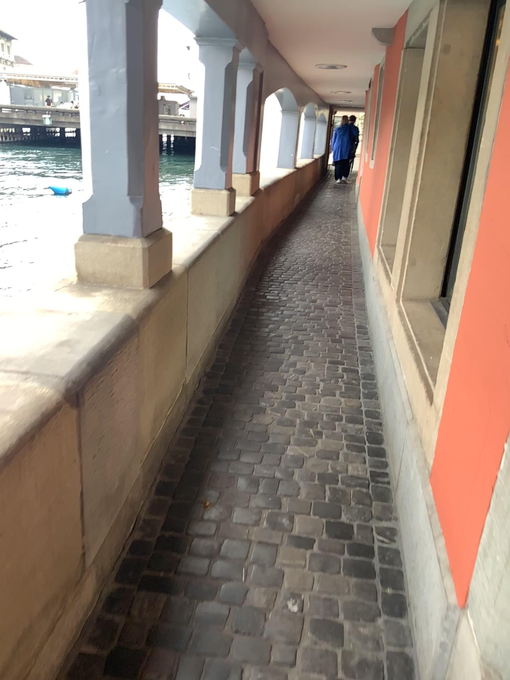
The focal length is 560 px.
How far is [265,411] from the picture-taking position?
2.79m

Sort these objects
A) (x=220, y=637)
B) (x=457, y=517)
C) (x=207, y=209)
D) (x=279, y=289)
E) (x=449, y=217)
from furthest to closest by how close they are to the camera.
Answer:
(x=279, y=289)
(x=207, y=209)
(x=449, y=217)
(x=220, y=637)
(x=457, y=517)

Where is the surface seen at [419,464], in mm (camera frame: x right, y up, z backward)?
(513, -409, -1746)

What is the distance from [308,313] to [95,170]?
95.7 inches

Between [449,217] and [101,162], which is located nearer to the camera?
[101,162]

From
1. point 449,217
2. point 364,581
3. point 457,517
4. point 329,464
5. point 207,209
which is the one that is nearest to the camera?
point 457,517

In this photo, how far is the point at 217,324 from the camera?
149 inches

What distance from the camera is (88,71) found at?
1.92 m

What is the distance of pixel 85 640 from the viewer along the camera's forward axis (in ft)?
5.06

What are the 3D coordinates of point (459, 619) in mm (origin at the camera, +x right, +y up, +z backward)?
(436, -607, -1197)

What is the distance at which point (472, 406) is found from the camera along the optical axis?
1.36m

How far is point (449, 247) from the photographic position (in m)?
2.53

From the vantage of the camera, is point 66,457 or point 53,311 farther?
point 53,311

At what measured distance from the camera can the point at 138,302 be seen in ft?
6.36

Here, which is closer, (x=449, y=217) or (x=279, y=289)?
(x=449, y=217)

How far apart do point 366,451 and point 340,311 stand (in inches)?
75.5

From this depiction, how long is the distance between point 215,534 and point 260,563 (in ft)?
0.66

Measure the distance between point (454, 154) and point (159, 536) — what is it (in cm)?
207

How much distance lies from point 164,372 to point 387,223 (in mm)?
2334

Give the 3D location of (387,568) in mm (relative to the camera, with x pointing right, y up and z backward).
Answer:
(432, -761, -1820)

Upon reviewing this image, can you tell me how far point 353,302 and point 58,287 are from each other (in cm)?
281

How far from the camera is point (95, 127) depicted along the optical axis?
6.45 feet

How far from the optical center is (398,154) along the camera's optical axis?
3979 millimetres
